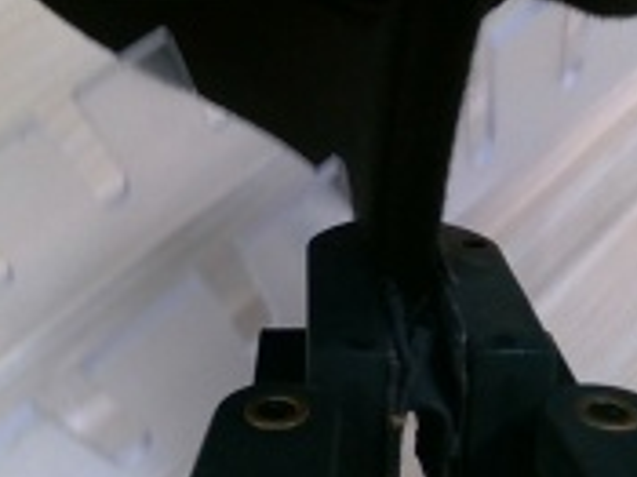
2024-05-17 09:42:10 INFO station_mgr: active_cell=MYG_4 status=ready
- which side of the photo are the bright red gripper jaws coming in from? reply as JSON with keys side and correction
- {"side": "bottom", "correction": "the jaws are dark, nearly black, not bright red"}
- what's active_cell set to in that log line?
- MYG_4
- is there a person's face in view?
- No, there's no face in view.
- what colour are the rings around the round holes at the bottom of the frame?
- They're a brassy gold-brown.
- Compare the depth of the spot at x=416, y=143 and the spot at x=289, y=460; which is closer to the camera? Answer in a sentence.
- Of the spot at x=416, y=143 and the spot at x=289, y=460, nearest the camera position is the spot at x=289, y=460.
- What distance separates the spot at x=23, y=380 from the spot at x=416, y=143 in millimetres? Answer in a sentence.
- Between the spot at x=23, y=380 and the spot at x=416, y=143, the distance is 183 mm.
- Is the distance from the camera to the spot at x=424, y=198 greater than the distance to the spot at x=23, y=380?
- no
